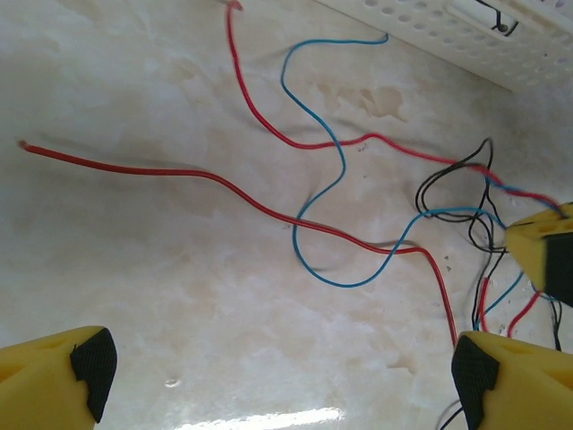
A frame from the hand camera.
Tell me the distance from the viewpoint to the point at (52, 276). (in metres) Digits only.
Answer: 0.168
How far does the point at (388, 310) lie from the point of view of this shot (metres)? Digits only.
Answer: 0.246
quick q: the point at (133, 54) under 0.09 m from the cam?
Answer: Nope
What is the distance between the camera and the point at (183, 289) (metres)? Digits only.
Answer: 0.192
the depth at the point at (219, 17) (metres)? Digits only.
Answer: 0.219
